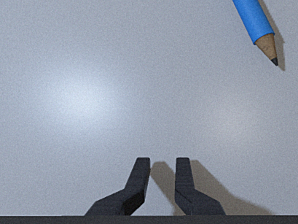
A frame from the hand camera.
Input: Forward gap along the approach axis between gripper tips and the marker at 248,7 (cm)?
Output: 3.3 centimetres.
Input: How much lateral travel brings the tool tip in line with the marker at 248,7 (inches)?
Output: Right by 1.9 inches.
